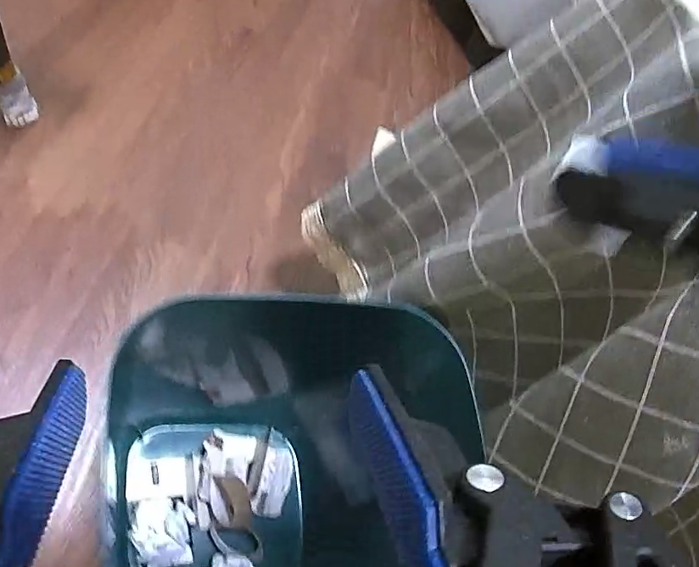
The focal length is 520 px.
Input: I'd like the distance from the camera to the spot at pixel (5, 458). Answer in a sentence.
Output: In camera coordinates, the spot at pixel (5, 458) has a depth of 7 centimeters.
Input: I'd like the distance from the camera to the spot at pixel (520, 521). Answer in a sentence.
Output: In camera coordinates, the spot at pixel (520, 521) has a depth of 8 centimeters.
Input: I'd like the distance from the camera to the spot at pixel (445, 214). Answer in a sentence.
Output: In camera coordinates, the spot at pixel (445, 214) has a depth of 43 centimeters.
Input: I'd like the distance from the camera to the spot at pixel (40, 347). Answer in a sentence.
Output: In camera coordinates, the spot at pixel (40, 347) has a depth of 48 centimeters.
Input: I'd like the distance from the camera to the spot at pixel (527, 291). Answer in a sentence.
Output: In camera coordinates, the spot at pixel (527, 291) has a depth of 34 centimeters.
Input: I'd like the distance from the camera to the spot at pixel (421, 146). Answer in a sentence.
Output: In camera coordinates, the spot at pixel (421, 146) has a depth of 42 centimeters.
Input: Along the viewing direction, how far away is the spot at pixel (588, 30)? Answer in a sentence.
Output: The depth of the spot at pixel (588, 30) is 28 centimeters.
Input: how far apart the spot at pixel (527, 291) and the spot at pixel (40, 347)
Answer in a sentence.
Output: As the crow flies, the spot at pixel (527, 291) to the spot at pixel (40, 347) is 47 centimeters.
